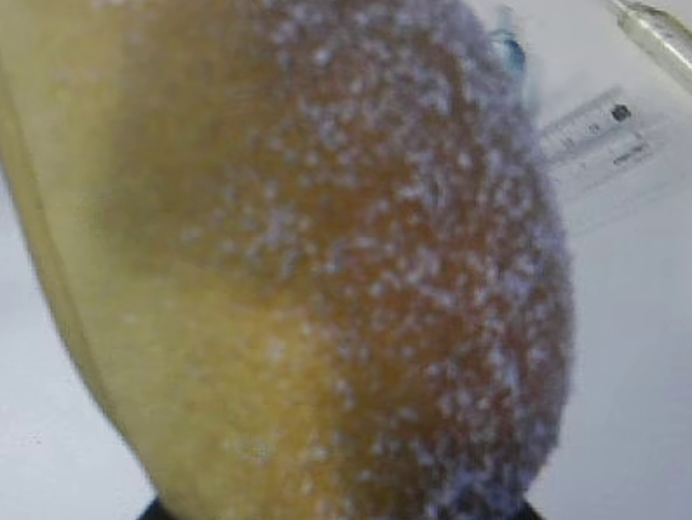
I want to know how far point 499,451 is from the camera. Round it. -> 8cm
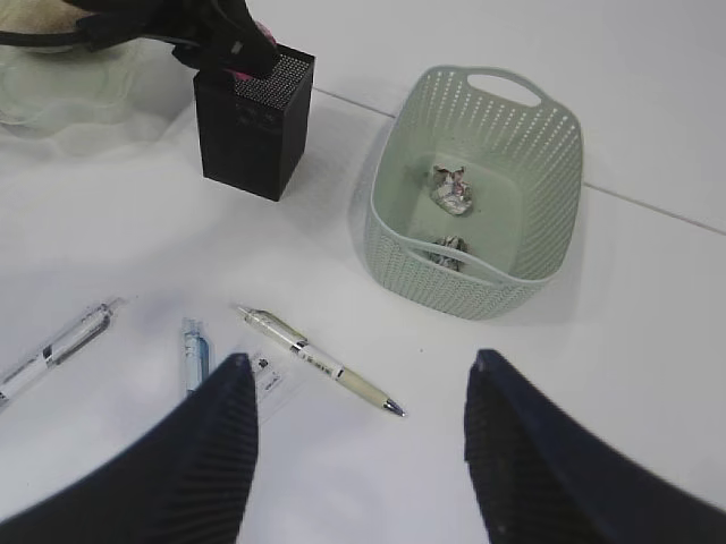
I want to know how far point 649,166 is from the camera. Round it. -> 60cm
